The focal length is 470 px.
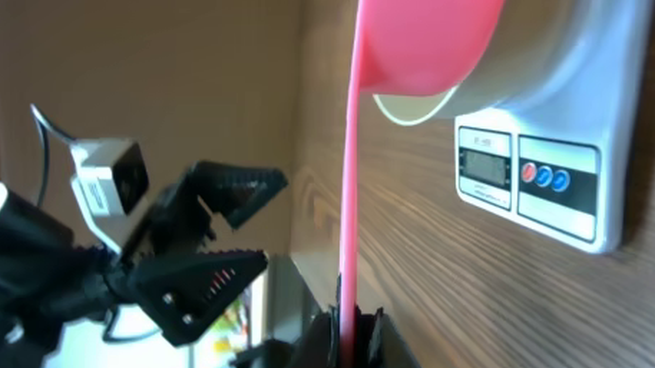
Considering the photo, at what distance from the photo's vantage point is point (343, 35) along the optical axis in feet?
2.408

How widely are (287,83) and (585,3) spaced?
864 millimetres

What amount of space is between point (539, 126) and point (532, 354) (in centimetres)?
15.9

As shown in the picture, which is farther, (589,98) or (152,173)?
(152,173)

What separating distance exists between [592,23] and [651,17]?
0.107ft

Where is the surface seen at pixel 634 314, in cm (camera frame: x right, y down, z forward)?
(16.4, 7.0, 24.0)

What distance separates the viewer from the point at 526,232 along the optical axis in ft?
1.056

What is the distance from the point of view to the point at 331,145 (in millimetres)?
787

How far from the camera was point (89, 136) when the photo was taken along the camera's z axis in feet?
3.230

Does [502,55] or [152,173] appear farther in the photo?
[152,173]

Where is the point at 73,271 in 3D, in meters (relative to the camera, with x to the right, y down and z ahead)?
(-0.188, 0.065, 0.359)

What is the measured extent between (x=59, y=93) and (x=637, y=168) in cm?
101.9

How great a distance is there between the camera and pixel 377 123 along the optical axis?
23.29 inches

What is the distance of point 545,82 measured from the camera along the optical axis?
251 millimetres

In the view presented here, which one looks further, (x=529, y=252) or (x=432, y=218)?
(x=432, y=218)

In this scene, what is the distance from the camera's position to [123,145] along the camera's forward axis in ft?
1.080

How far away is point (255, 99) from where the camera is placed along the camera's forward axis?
1.040 m

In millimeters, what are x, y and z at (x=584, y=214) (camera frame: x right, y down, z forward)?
(144, 17, 251)

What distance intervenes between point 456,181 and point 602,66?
19.3cm

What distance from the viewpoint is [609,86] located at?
0.745 ft

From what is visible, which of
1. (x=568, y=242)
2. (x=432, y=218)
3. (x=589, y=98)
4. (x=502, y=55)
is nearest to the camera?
(x=502, y=55)

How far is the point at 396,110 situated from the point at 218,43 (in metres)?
0.788

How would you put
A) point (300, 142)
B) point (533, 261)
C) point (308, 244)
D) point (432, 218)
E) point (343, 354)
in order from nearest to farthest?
1. point (343, 354)
2. point (533, 261)
3. point (432, 218)
4. point (308, 244)
5. point (300, 142)
